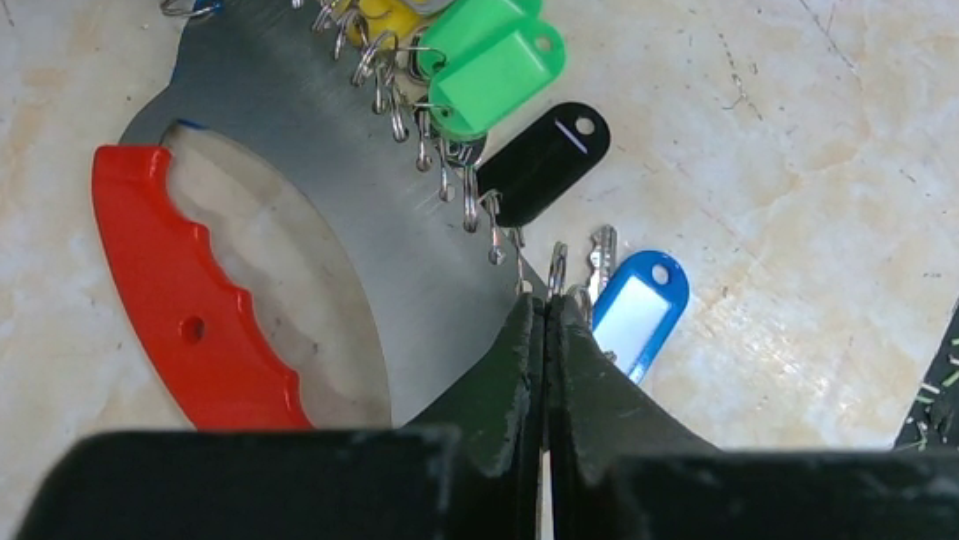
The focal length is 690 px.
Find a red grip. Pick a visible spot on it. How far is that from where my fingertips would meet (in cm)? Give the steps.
Where the fingertips would meet: at (549, 314), depth ≈ 14.9 cm
Red grip: at (215, 364), depth ≈ 17.3 cm
Forward = object depth - fingertip depth = 17.3 - 14.9 = 2.4 cm
Right of the fingertips ≈ -8.4 cm
Down from the fingertips ≈ 1.6 cm
Distance = √(forward² + right² + down²) = √(2.4² + (-8.4)² + 1.6²) = 8.9 cm
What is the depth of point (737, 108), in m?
0.220
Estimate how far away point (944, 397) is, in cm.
21.9
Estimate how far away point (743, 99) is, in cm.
22.1
